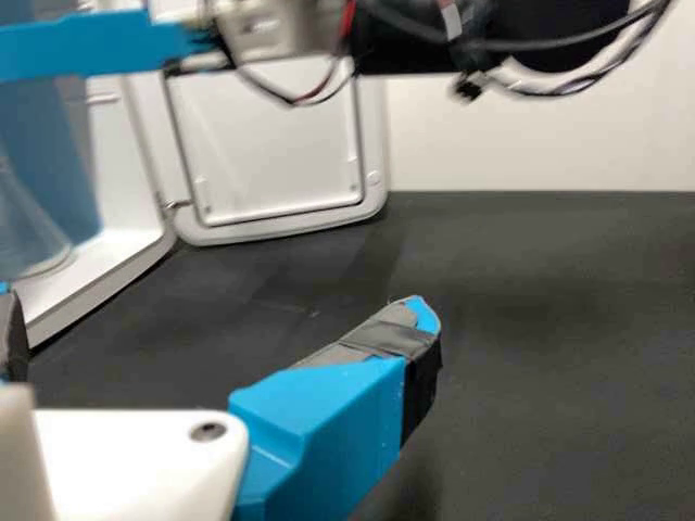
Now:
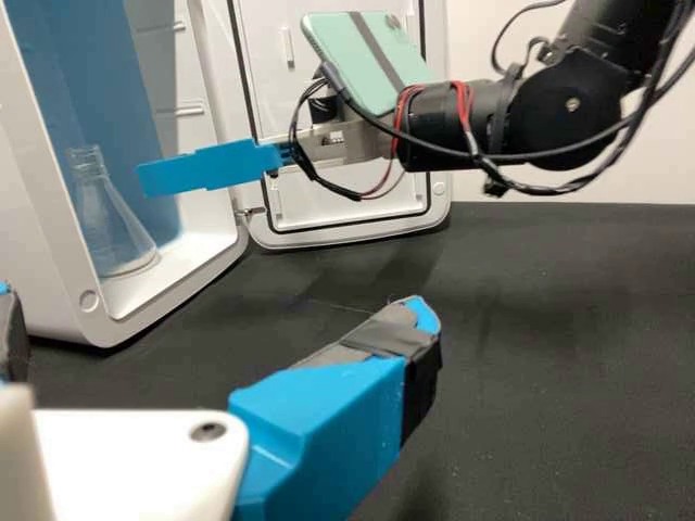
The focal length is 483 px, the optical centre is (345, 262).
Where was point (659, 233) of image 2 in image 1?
[585, 219]
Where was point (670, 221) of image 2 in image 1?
[596, 207]
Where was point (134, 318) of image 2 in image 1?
[40, 324]
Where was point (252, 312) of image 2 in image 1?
[174, 313]
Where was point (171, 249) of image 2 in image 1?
[87, 247]
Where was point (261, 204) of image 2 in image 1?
[186, 197]
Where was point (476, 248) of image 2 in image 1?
[410, 238]
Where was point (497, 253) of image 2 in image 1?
[430, 243]
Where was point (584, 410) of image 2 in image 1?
[499, 403]
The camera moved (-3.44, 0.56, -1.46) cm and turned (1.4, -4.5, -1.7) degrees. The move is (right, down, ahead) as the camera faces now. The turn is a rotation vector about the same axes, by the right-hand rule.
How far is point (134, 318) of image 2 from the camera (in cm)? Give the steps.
Match in image 1: (40, 324)
Lens distortion: too large to triangulate
Estimated depth ≈ 46.7 cm
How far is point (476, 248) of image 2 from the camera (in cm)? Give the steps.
Match in image 1: (410, 238)
Lens distortion: small
With the camera's turn undone = (410, 238) rotated by (-1.4, 4.5, 1.7) degrees = (450, 252)
Parallax in x = 450 - 476 = -26 px
Pixels from centre = 450 - 345 = 105 px
Depth = (focal length × move right - pixels from centre × move ahead) / parallax = (483 × (-3.44) - 105 × (-1.46)) / (-26) = (-1661.52 - (-153.3)) / (-26) = -1508.22 / (-26) = 58.0 cm
